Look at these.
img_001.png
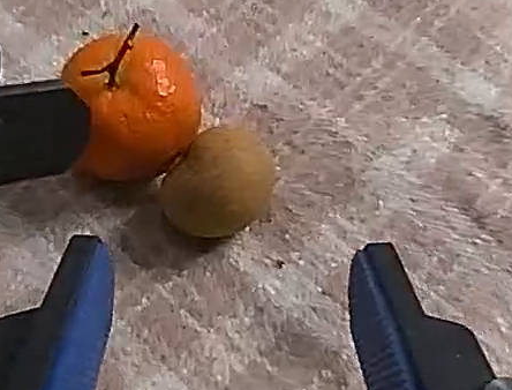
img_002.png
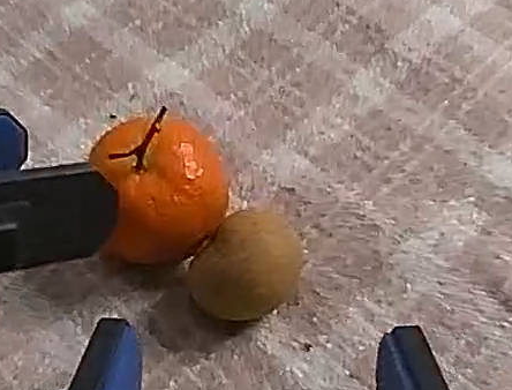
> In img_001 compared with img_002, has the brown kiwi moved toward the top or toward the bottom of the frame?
Toward the top.
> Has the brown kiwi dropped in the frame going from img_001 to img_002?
Yes.
